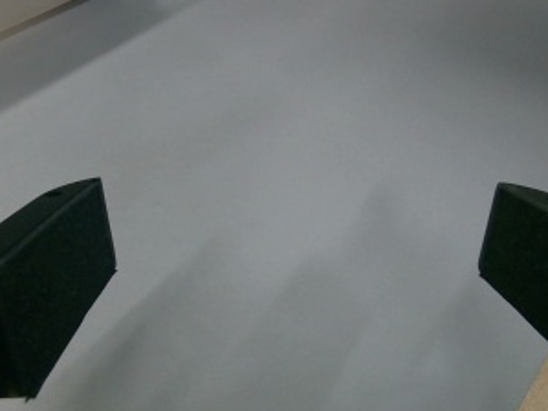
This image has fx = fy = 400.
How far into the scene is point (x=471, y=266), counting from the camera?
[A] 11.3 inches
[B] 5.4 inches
B
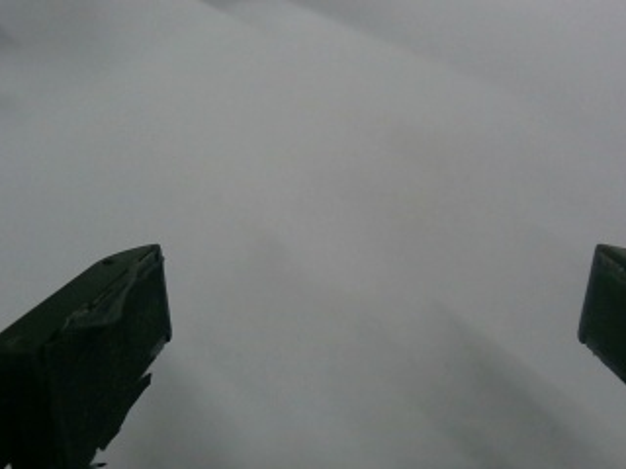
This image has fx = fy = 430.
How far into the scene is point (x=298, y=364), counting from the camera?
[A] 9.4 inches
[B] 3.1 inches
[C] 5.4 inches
C
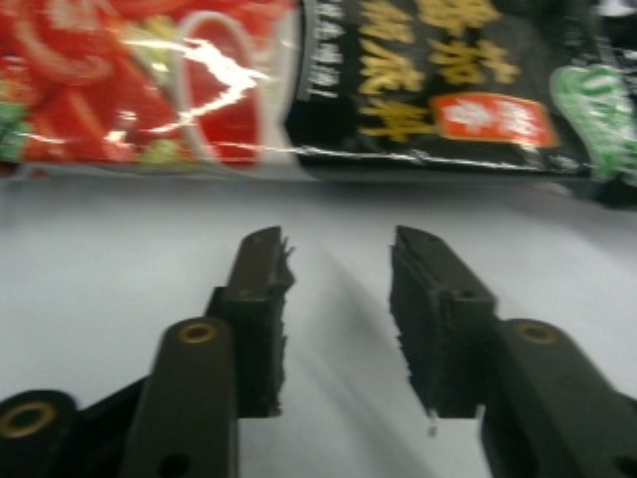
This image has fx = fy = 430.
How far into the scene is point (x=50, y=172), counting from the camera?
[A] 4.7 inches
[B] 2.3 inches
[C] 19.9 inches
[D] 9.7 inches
A
